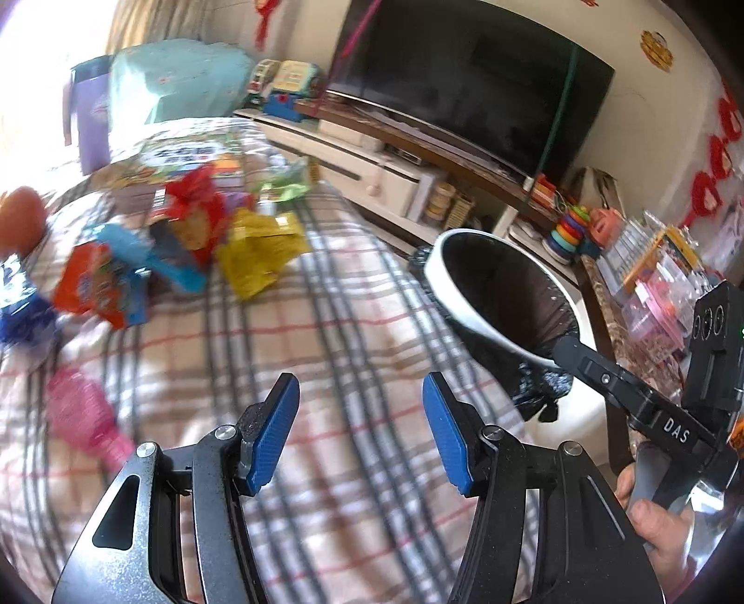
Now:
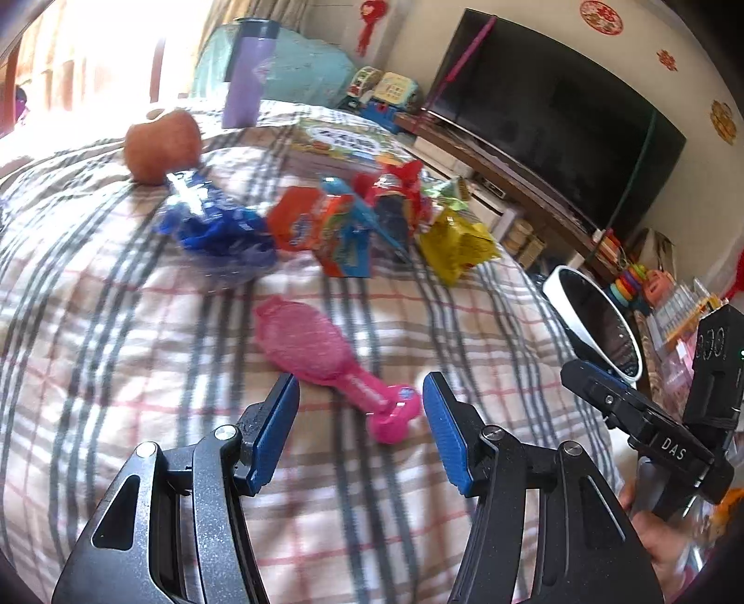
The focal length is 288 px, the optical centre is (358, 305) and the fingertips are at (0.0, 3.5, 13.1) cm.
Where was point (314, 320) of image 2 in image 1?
[78, 389]
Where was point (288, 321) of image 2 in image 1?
[62, 393]
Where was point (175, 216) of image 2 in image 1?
out of view
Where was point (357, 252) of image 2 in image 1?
[133, 296]
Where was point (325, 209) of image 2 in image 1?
[95, 263]
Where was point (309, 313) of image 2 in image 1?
[76, 383]
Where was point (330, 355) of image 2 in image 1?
[84, 425]
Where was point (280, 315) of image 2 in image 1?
[58, 387]
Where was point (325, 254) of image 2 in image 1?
[105, 308]
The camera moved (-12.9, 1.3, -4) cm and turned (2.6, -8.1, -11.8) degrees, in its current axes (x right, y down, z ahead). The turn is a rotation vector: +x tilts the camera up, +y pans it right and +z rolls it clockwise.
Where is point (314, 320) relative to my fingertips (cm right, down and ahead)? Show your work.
Same point in image 1: (78, 389)
Lens distortion: too large to triangulate
Depth ≈ 16.0 cm
Right of the camera = (x - centre x) × depth / focal length = (314 - 358) × 16.0 / 288 = -2.4 cm
Down from the camera = (y - centre y) × depth / focal length = (320 - 305) × 16.0 / 288 = 0.8 cm
Offset = (right, down, depth) - fingertips = (-2.4, 0.8, 16.0) - (0.0, 3.5, 13.1) = (-2.4, -2.7, 2.9) cm
Is that point where the fingertips would close? no
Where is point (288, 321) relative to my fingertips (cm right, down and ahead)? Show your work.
Same point in image 1: (62, 393)
Lens distortion: too large to triangulate
Depth ≈ 15.4 cm
Right of the camera = (x - centre x) × depth / focal length = (288 - 358) × 15.4 / 288 = -3.7 cm
Down from the camera = (y - centre y) × depth / focal length = (321 - 305) × 15.4 / 288 = 0.9 cm
Offset = (right, down, depth) - fingertips = (-3.7, 0.9, 15.4) - (0.0, 3.5, 13.1) = (-3.7, -2.6, 2.3) cm
Is that point where the fingertips would close? no
